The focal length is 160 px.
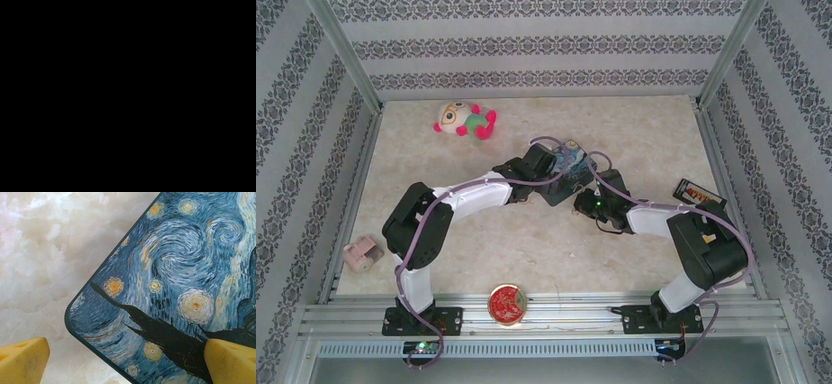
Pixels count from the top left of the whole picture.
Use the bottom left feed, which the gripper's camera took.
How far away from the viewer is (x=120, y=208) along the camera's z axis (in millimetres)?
213

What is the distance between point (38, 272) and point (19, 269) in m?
0.03

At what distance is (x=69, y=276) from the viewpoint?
189mm

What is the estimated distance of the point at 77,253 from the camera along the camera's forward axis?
0.20 metres

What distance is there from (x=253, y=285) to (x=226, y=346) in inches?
2.00

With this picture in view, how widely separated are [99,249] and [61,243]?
50 millimetres

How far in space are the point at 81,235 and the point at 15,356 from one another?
0.17 metres

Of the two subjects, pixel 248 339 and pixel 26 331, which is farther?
pixel 26 331

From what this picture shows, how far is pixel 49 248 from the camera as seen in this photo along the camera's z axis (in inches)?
7.87

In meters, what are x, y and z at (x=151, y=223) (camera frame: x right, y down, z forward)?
(0.020, -0.049, 0.116)

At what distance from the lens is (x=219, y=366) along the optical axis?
0.266 feet

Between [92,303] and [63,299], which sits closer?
[92,303]

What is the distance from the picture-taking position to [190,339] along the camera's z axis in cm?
9.5

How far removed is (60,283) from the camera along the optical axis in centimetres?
18.7

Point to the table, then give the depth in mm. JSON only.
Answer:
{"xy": [40, 252], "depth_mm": 199}

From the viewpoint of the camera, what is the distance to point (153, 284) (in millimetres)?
104

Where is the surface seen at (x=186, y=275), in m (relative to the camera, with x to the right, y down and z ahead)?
(0.041, -0.009, 0.105)

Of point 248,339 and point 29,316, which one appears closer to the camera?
point 248,339

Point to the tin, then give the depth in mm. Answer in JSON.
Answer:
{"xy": [172, 284], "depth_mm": 104}
